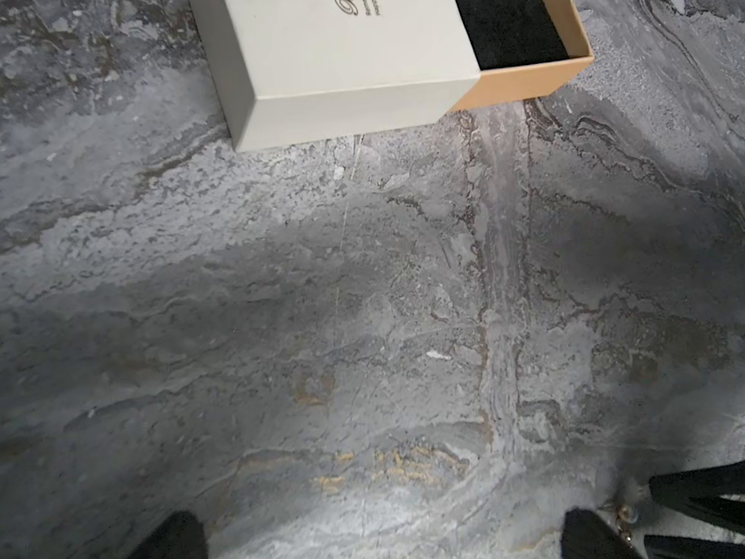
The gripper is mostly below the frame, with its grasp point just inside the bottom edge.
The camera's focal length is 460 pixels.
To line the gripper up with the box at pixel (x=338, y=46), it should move 0.6 in left and 3.3 in up.
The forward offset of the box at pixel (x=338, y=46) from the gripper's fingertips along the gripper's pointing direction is 4.2 in.
